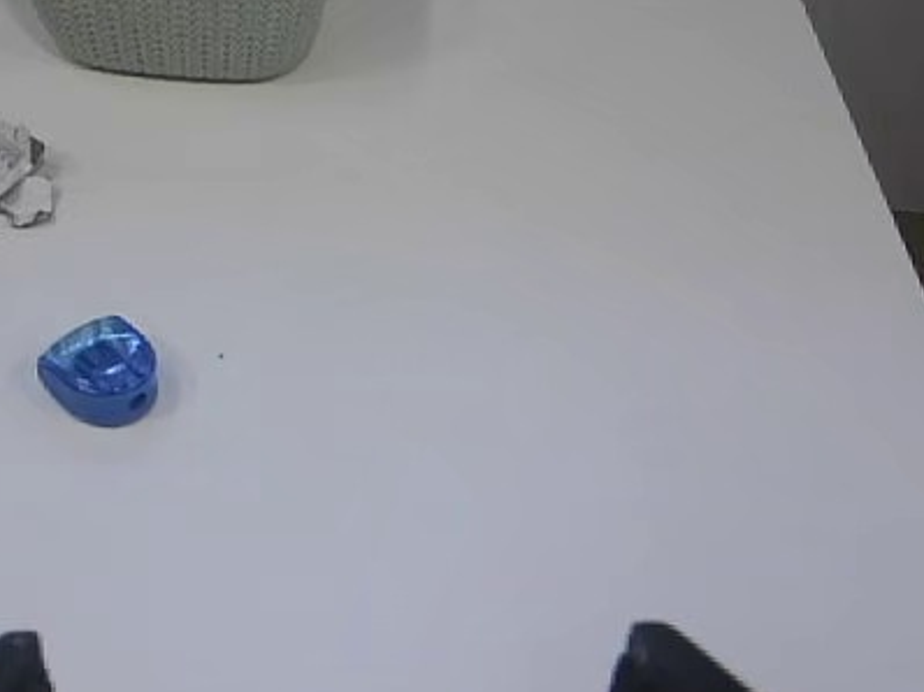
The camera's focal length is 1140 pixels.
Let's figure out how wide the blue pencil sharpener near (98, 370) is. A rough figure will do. 4 cm
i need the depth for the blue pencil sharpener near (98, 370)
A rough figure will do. 41 cm
